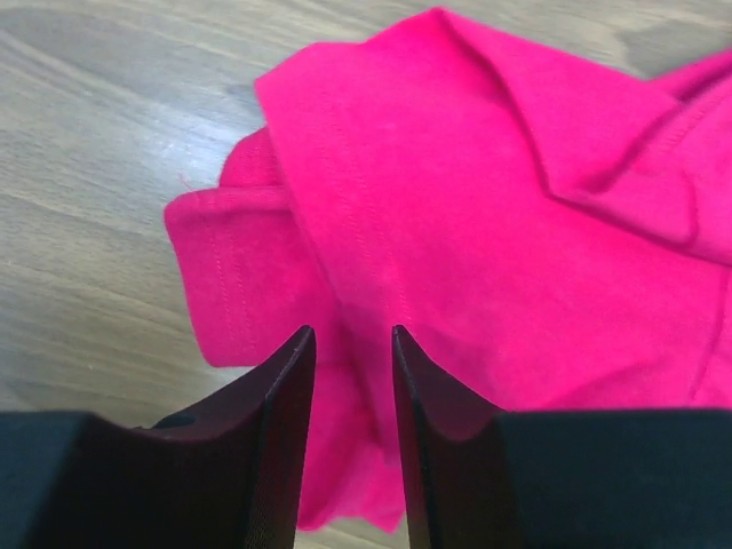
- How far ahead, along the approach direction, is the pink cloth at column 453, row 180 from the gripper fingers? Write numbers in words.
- four centimetres
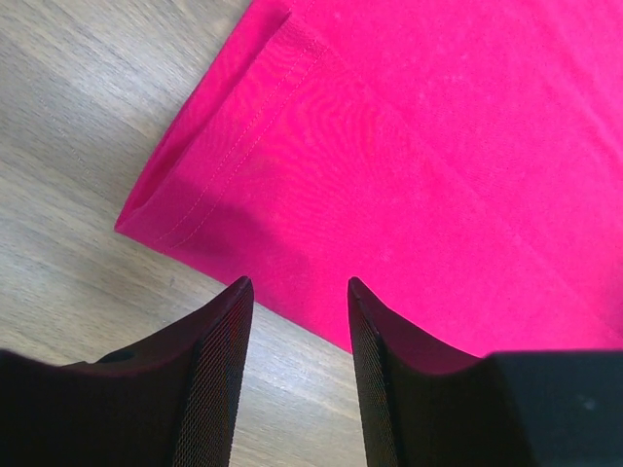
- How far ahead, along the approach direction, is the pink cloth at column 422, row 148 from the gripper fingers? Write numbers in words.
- nine centimetres
